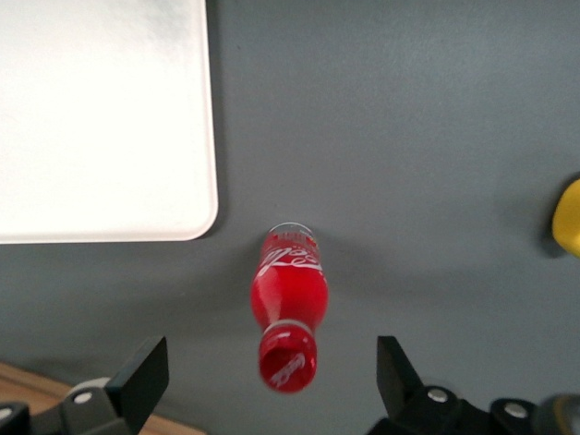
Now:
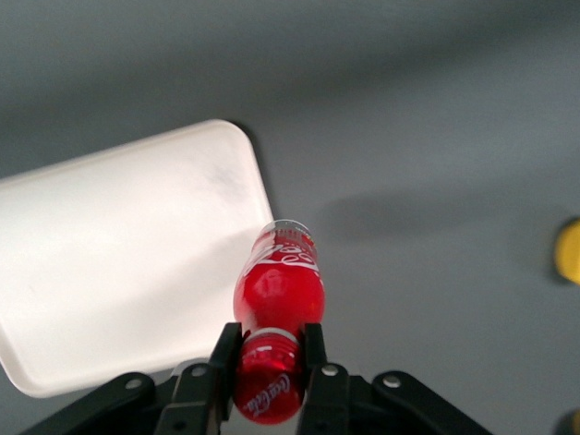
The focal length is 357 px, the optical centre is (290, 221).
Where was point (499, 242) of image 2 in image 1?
[489, 180]
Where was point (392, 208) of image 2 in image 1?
[368, 99]
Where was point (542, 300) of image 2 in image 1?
[523, 270]
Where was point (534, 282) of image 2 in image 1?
[518, 243]
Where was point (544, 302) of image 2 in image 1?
[524, 273]
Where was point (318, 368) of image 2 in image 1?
on the gripper
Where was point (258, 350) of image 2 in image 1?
moved
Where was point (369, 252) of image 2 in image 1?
[327, 152]
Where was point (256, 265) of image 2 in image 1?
moved
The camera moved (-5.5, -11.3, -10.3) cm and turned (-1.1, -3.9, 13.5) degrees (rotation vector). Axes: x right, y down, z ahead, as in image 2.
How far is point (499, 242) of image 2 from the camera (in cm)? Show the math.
Match in image 1: (489, 180)
Lens distortion: small
Corrected for the turn = (489, 180) rotated by (1.1, 3.9, -13.5) degrees = (506, 121)
Parallax in y = 121 − 242 = -121 px
Pixels from centre = 121 − 221 = -100 px
Depth = (focal length × move down − pixels from centre × move ahead) ÷ parallax = (357 × (-11.3) − (-100) × (-10.3)) ÷ (-121) = (-4034.1 − 1030) ÷ (-121) = -5064.1 ÷ (-121) = 41.9 cm
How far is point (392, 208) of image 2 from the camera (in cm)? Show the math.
Match in image 1: (368, 99)
Lens distortion: small
Corrected for the turn = (368, 99) rotated by (1.1, 3.9, -13.5) degrees = (362, 71)
Parallax in y = 71 − 208 = -137 px
Pixels from centre = 71 − 221 = -150 px
Depth = (focal length × move down − pixels from centre × move ahead) ÷ parallax = (357 × (-11.3) − (-150) × (-10.3)) ÷ (-137) = (-4034.1 − 1545) ÷ (-137) = -5579.1 ÷ (-137) = 40.7 cm
